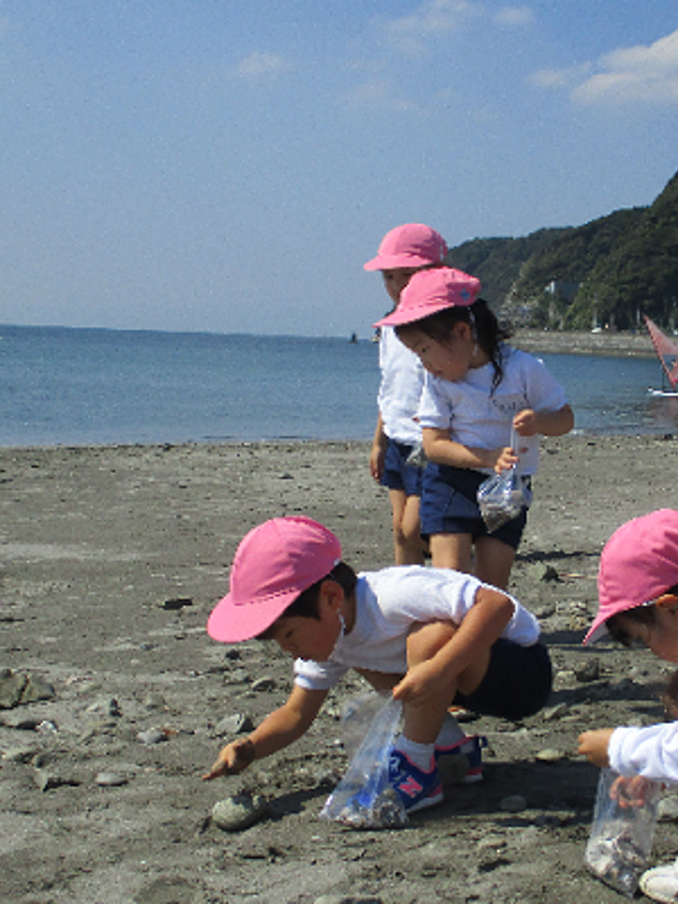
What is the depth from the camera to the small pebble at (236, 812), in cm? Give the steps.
Edges: (211, 822), (266, 802)
Actual size parallel to the image plane ≈ 16.7 cm
Size in the image = √((266 − 211)² + (822 − 802)²) = 59 px
Focal length ≈ 1000 px
Distance = focal length × actual size / size in the image = 1000 × 16.7 / 59 = 283.1 cm
